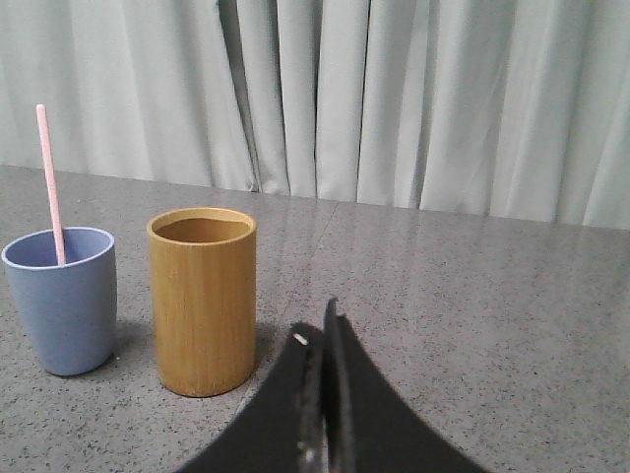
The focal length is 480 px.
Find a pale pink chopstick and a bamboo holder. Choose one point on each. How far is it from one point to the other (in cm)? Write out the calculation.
Pale pink chopstick: at (44, 137), depth ≈ 37.0 cm
Bamboo holder: at (202, 246), depth ≈ 33.7 cm
Offset in the image plane ≈ 15.0 cm
Depth offset = 37.0 - 33.7 = 3.3 cm
Distance = √(offset in the image plane² + depth offset²) = √(15.0² + 3.3²) = 15.4 cm
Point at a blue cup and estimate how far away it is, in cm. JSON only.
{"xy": [64, 303], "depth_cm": 36.4}
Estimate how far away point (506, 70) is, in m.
0.745
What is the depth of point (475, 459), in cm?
33.6
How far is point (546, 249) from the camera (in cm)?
68.7
